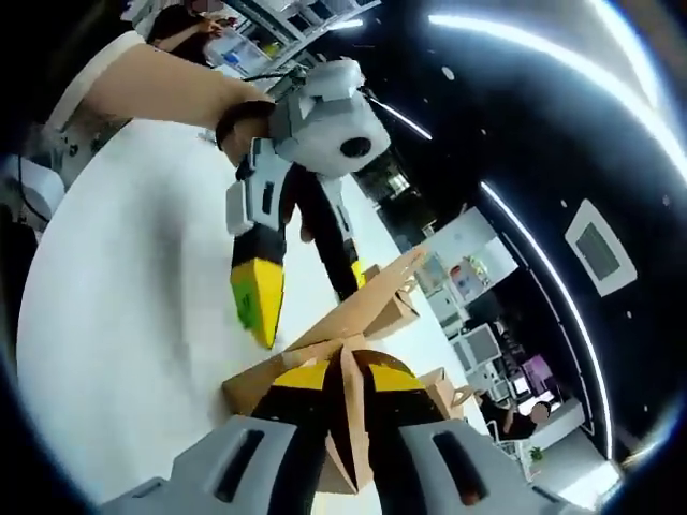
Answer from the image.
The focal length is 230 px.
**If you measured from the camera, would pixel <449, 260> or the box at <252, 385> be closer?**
The box at <252, 385>

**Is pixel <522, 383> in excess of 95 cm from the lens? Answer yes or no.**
Yes

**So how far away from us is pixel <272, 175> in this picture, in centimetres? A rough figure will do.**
13 cm

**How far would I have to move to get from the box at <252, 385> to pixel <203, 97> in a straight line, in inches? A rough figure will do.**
9 in

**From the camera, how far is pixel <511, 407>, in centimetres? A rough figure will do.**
146 cm

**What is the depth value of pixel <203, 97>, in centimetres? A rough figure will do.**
13 cm

